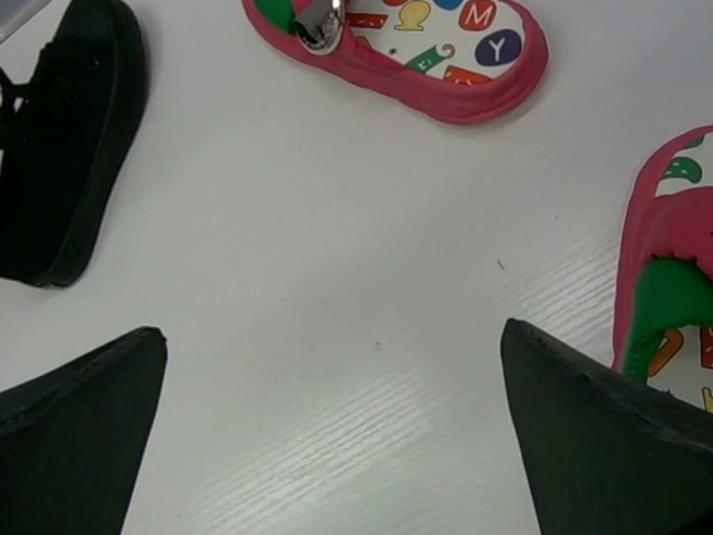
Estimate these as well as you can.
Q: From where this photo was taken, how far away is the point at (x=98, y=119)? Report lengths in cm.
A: About 45.3 centimetres.
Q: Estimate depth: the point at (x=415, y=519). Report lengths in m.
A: That's 0.340 metres.
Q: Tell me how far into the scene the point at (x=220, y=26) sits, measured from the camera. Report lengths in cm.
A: That's 47.6 centimetres.
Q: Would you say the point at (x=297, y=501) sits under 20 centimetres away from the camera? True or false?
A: False.
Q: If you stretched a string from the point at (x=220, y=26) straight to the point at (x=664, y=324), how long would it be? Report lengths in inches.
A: Looks like 15.8 inches.
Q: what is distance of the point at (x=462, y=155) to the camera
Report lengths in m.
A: Maybe 0.377 metres.
